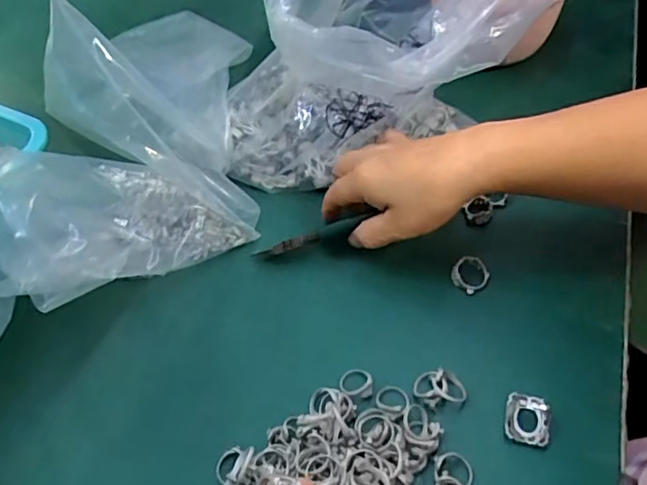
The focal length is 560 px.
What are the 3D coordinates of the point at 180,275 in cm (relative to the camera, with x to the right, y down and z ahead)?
(-11.3, 2.6, 43.7)

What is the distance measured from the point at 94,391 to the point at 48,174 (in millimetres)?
161

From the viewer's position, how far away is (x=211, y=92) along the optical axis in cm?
55.3

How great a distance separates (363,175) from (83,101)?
9.00 inches

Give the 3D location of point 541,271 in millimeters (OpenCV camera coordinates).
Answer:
(163, 22, 424)

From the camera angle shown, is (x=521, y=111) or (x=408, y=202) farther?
(x=521, y=111)

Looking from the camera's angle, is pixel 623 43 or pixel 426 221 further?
pixel 623 43

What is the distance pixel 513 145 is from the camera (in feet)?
1.163

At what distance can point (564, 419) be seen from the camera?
0.349 m

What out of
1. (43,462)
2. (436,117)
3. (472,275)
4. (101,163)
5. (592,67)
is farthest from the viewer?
(592,67)

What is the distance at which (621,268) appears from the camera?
41.4cm

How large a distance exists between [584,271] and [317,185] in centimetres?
22.5

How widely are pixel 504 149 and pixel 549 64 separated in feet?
0.924

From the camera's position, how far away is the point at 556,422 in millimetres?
348

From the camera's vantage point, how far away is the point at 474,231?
0.455 m

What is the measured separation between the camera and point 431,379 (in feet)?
1.209

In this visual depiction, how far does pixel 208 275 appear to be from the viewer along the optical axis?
1.447 feet

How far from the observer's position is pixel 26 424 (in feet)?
1.212

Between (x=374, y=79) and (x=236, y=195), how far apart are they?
0.477ft

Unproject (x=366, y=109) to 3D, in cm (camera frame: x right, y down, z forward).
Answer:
(3.4, -10.6, 44.5)

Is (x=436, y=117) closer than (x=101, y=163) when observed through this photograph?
No

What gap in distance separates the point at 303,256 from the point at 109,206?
16.0 cm

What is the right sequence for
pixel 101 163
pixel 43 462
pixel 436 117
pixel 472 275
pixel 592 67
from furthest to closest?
pixel 592 67
pixel 436 117
pixel 101 163
pixel 472 275
pixel 43 462
